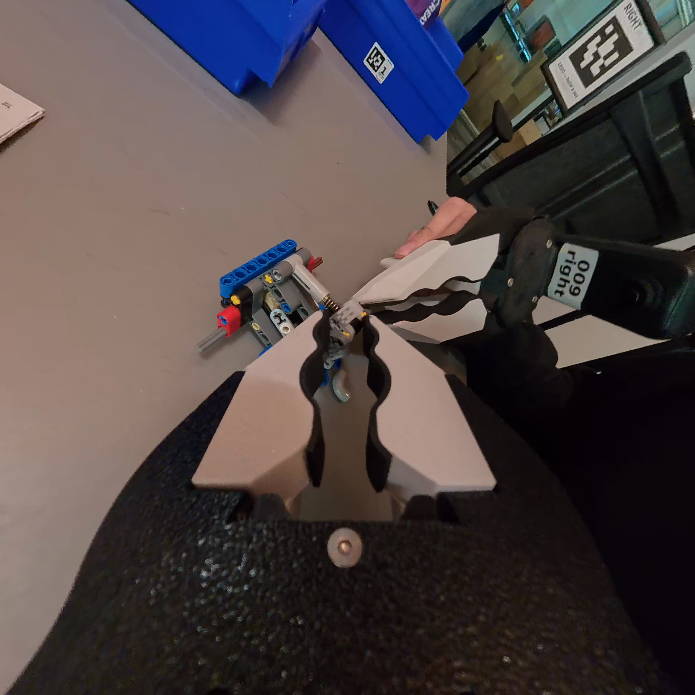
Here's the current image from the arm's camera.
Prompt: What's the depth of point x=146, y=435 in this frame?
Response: Approximately 12.3 cm

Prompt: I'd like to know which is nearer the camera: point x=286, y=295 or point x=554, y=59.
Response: Point x=286, y=295

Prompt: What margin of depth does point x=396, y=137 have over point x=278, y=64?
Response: Approximately 21.2 cm

